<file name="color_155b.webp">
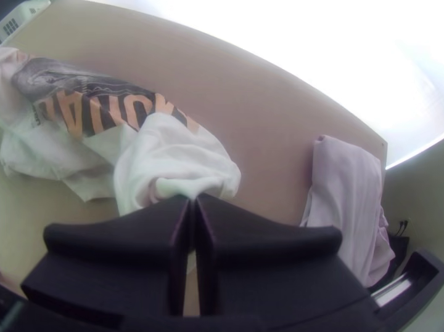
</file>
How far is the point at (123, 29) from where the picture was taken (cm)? 40.1
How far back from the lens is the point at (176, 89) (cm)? 36.6
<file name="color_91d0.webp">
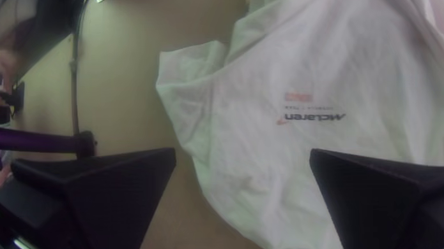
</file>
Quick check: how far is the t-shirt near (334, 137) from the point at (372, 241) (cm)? 20.6
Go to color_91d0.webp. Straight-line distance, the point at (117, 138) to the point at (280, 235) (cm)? 26.8
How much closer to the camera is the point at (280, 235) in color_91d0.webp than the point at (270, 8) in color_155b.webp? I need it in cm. 22.3
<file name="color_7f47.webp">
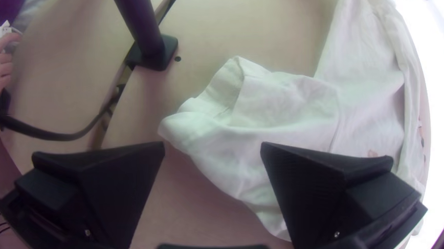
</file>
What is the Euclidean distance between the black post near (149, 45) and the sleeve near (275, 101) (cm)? 13.0
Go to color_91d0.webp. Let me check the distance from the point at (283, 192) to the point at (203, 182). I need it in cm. 9.4
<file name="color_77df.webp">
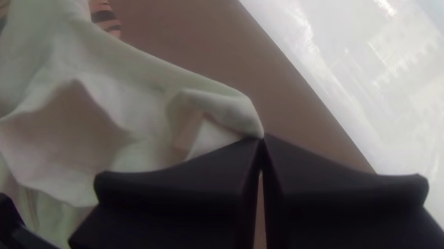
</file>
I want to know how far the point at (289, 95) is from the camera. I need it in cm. 28.6
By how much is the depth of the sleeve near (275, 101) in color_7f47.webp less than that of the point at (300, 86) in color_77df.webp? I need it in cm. 15.7
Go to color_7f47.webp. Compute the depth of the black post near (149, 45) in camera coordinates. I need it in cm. 15.0
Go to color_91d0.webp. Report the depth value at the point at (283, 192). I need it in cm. 24.7
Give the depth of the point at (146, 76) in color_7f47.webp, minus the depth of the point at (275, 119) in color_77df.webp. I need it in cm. -9.5
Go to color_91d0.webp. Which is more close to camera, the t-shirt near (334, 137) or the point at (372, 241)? point at (372, 241)
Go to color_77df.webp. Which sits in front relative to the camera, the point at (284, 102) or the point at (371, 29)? point at (284, 102)
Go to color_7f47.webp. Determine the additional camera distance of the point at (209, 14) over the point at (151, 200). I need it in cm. 4.3
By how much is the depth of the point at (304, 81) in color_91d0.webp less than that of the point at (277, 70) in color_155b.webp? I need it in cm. 16.6
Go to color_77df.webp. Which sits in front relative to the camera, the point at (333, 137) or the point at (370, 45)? point at (333, 137)
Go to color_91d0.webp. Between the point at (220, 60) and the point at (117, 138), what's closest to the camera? point at (220, 60)
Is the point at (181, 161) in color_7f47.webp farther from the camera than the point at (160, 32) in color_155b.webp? no
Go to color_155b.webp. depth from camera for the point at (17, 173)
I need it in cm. 26.7
